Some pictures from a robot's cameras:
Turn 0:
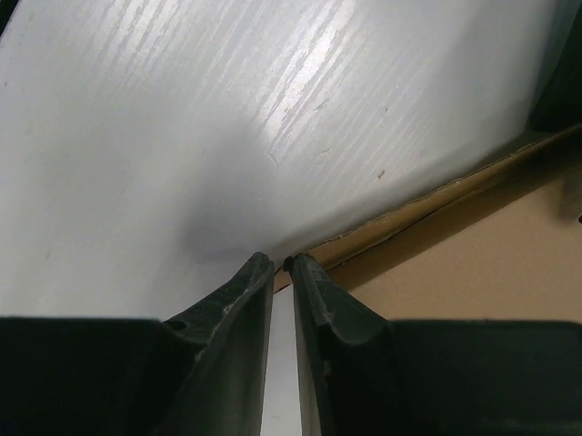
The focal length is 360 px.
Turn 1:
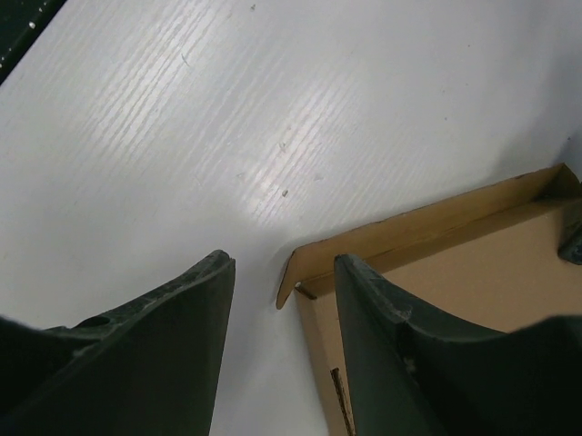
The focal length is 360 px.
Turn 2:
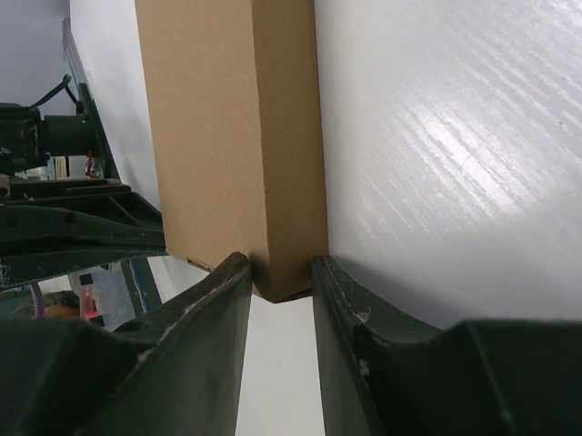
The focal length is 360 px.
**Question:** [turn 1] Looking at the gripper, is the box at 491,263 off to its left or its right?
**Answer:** To center on the box at 491,263, the arm must translate right.

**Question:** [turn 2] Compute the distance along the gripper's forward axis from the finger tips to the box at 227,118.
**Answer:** In the gripper's forward direction, the gap from the tips to the box at 227,118 measures 49 mm.

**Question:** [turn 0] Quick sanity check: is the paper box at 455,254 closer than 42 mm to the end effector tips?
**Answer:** No.

